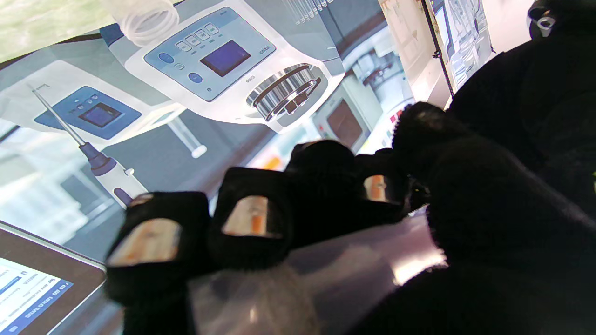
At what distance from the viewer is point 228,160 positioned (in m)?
0.643

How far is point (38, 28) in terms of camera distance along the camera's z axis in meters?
0.294

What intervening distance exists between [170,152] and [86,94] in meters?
0.179

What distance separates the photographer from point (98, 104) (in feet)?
1.588

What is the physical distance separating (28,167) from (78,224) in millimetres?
122

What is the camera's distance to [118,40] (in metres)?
0.519

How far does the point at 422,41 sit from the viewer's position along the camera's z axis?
8.474 feet

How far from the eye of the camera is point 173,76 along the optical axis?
0.583 metres

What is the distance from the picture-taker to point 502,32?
2867mm

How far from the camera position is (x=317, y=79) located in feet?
3.070

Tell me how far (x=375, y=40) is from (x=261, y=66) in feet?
2.228

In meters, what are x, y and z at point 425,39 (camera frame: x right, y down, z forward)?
(1.342, -1.343, 2.631)

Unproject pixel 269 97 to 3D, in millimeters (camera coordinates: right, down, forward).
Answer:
(-81, -211, 763)

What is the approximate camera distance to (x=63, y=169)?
44.3 cm

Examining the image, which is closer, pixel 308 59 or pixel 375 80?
pixel 308 59

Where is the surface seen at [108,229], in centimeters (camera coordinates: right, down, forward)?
(-35.8, 11.7, 48.1)

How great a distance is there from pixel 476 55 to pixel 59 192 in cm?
267.4

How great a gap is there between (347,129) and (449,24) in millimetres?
1212

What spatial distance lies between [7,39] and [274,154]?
1.795ft

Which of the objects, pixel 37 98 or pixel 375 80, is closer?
pixel 37 98

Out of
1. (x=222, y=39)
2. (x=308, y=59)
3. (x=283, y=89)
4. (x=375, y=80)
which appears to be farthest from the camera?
(x=375, y=80)

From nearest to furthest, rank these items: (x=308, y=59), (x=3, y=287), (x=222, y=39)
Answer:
1. (x=3, y=287)
2. (x=222, y=39)
3. (x=308, y=59)

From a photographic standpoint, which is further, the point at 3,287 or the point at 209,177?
the point at 209,177
